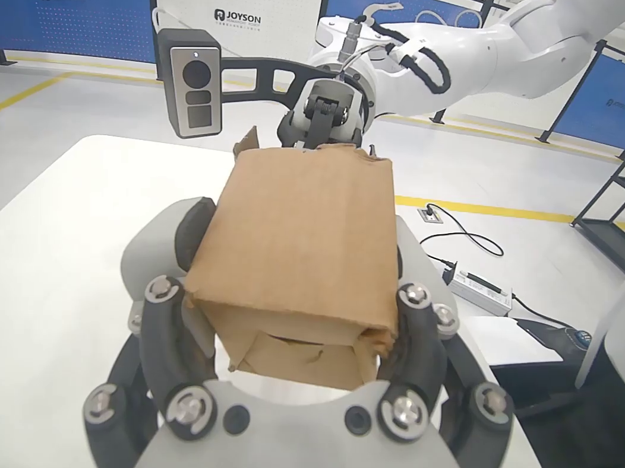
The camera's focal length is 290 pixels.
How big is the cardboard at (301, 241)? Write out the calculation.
True size ~ 9.8 cm
Edges: (279, 377), (317, 150)
Size in the image = sqrt((317 - 279)**2 + (377 - 150)**2) = 230 px
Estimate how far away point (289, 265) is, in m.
0.091
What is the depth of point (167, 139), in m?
1.828
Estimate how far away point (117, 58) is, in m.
2.543
